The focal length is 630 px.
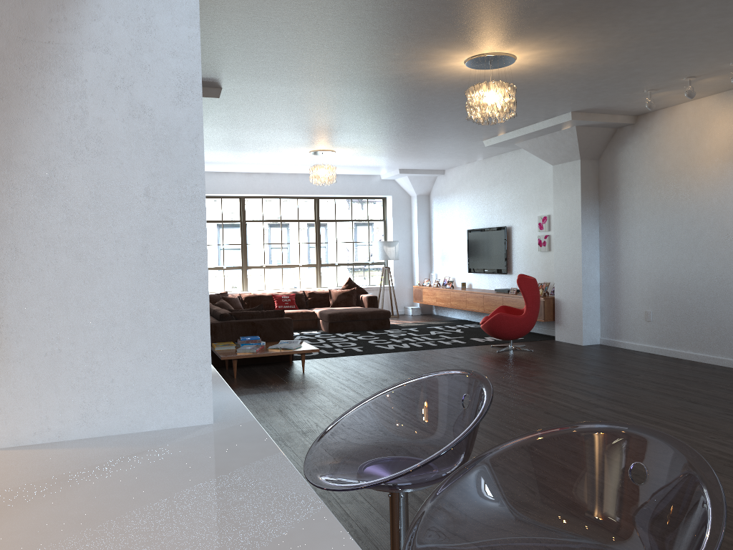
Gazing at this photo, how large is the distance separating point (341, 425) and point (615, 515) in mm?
842

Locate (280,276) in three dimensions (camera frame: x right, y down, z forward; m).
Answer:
(-1.78, 0.02, 13.19)

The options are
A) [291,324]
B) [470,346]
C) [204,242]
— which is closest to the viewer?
[204,242]

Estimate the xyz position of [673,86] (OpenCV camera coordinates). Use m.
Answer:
(3.19, -1.95, 6.58)

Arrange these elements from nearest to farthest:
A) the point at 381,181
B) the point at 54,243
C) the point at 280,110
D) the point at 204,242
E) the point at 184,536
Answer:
the point at 184,536
the point at 54,243
the point at 204,242
the point at 280,110
the point at 381,181

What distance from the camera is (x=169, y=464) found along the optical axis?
1.49 metres

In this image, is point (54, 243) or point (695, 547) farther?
point (54, 243)

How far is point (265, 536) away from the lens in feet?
3.60

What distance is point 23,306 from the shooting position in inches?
65.6

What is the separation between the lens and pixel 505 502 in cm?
125

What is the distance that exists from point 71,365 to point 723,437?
435cm

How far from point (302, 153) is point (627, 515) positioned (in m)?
9.64

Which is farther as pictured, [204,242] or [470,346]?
[470,346]

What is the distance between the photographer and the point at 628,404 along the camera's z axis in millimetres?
5392

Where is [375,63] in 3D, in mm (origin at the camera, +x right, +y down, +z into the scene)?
(78, -1840, 5521)

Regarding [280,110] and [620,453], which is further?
[280,110]

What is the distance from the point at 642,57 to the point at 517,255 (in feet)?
17.4

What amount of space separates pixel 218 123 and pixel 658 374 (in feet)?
19.0

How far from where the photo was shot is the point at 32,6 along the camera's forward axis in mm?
1657

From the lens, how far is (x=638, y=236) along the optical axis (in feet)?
26.6

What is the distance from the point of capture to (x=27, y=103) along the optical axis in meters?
1.66

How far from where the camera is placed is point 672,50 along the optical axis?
5368 mm

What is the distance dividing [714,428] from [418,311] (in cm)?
894
